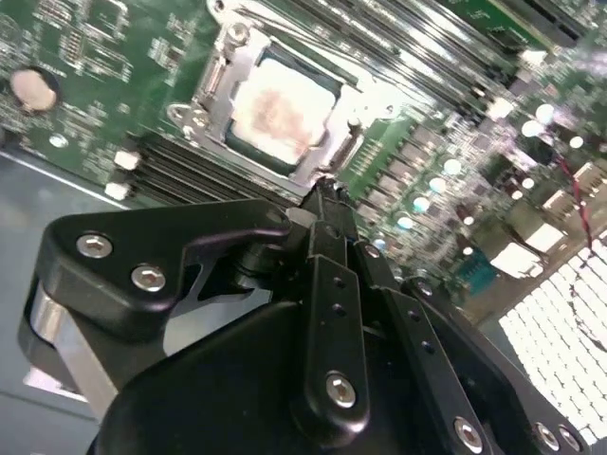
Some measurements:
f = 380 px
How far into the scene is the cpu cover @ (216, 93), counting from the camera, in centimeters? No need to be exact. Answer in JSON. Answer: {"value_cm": 18}
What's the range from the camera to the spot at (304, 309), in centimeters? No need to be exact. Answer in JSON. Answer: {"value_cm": 8}
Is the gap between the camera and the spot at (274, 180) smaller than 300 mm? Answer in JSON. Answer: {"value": true}
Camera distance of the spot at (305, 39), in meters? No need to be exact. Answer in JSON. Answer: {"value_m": 0.17}
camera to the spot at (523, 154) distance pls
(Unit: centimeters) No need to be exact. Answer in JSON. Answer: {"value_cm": 20}
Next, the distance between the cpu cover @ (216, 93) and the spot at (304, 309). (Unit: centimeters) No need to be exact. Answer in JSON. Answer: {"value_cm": 14}
